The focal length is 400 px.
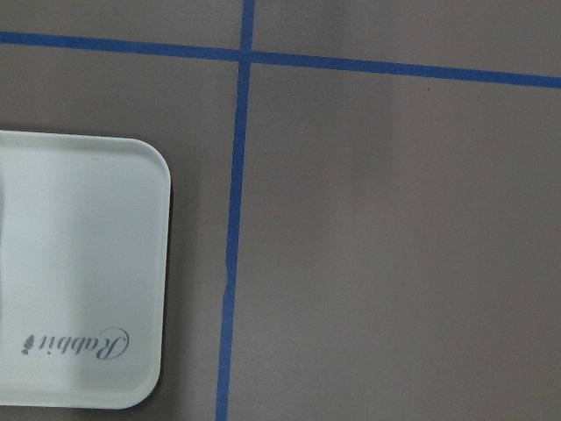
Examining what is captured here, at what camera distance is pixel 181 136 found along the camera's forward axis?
34.7 cm

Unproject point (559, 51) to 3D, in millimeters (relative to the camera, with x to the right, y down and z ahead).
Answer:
(255, -145, 368)

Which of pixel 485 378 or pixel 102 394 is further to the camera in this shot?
pixel 485 378

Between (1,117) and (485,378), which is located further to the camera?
(485,378)

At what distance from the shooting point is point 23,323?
13.34 inches

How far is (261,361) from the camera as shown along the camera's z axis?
354 millimetres

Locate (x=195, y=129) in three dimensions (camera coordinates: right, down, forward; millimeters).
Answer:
(-73, -69, 348)

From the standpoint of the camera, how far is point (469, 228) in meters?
0.365

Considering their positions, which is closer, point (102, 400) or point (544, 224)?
point (102, 400)

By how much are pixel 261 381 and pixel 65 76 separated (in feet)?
1.021

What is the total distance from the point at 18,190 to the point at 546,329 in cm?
48.2

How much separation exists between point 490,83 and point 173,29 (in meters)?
0.285

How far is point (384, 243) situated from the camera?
36.0 cm

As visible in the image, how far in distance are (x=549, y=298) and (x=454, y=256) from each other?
99 mm

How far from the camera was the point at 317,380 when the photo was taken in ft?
1.174

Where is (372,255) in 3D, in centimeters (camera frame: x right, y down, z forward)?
(8.2, 4.1, 36.0)

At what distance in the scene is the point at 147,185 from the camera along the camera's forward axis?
344 mm

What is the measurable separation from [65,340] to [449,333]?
1.100 feet

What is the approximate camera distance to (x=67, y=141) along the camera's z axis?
0.337 metres

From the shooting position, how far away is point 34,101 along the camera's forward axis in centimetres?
33.9
